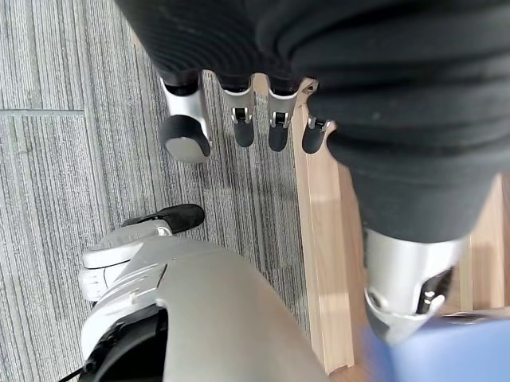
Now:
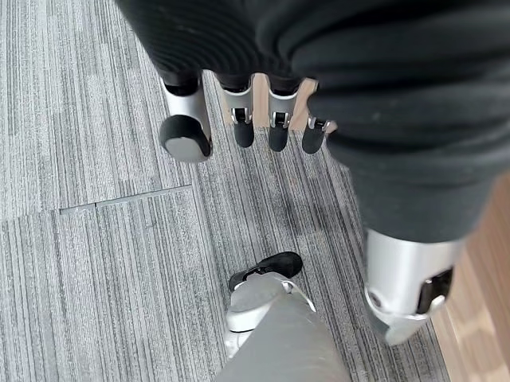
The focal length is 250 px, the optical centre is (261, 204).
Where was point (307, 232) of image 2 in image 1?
[214, 187]
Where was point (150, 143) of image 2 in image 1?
[30, 46]
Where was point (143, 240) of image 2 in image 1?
[13, 168]
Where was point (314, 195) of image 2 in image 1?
[227, 151]
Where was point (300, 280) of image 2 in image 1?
[200, 231]
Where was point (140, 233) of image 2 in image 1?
[10, 158]
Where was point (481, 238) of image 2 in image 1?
[356, 212]
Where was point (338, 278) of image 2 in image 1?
[236, 232]
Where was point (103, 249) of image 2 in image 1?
out of view
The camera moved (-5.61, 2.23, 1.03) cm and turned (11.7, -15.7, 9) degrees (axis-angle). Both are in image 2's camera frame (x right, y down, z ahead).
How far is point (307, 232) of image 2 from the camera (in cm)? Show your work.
Match in image 1: (214, 187)
Lens distortion: small
With the camera's turn undone = (214, 187) rotated by (-11.7, 15.7, -9) degrees = (285, 240)
Disparity in x = 285 − 307 = -22 px
Pixels from centre = 285 − 261 = 24 px
Depth = (focal length × move right − pixels from centre × move ahead) / disparity = (250 × (-5.61) − 24 × 1.03) / (-22) = (-1402.5 − 24.72) / (-22) = -1427.22 / (-22) = 64.9 cm
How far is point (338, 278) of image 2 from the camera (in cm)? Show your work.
Match in image 1: (236, 232)
Lens distortion: small
With the camera's turn undone = (236, 232) rotated by (-11.7, 15.7, -9) degrees = (315, 285)
Disparity in x = 315 − 338 = -23 px
Pixels from centre = 315 − 261 = 54 px
Depth = (focal length × move right − pixels from centre × move ahead) / disparity = (250 × (-5.61) − 54 × 1.03) / (-23) = (-1402.5 − 55.62) / (-23) = -1458.12 / (-23) = 63.4 cm
